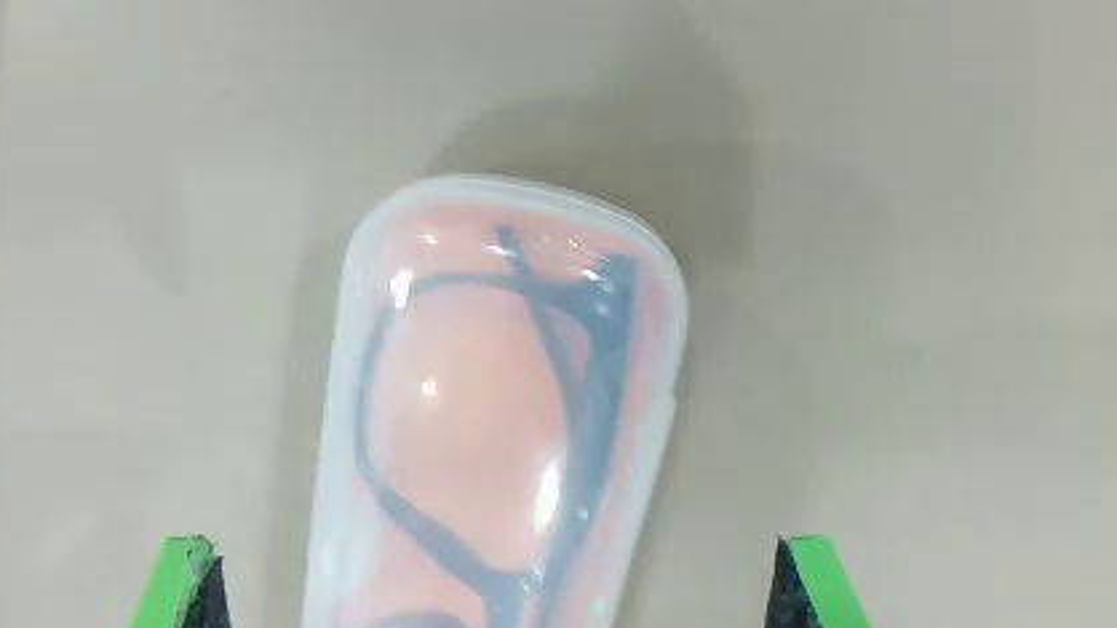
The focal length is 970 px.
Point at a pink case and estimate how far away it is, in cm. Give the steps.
Location: (501, 460)
Edges: (313, 512), (626, 566)
Size in the image = sqrt((626 - 313)^2 + (566 - 512)^2) = 318 px
Real size ≈ 7.0 cm
Depth = focal length * real size / size in the image = 970 * 7.0 / 318 = 21.4 cm
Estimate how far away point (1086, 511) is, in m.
0.198
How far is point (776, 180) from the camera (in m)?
0.180
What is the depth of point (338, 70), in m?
0.178
